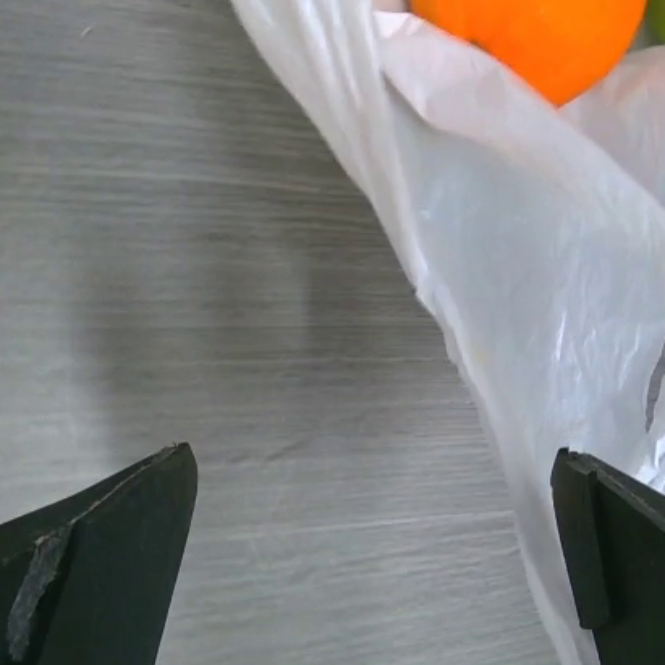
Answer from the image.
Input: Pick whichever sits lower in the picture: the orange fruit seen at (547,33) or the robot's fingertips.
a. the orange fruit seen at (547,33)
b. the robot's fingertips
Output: b. the robot's fingertips
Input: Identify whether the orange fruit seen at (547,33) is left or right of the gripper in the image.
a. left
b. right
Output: b. right
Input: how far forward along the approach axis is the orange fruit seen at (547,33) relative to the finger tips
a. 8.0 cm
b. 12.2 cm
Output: b. 12.2 cm
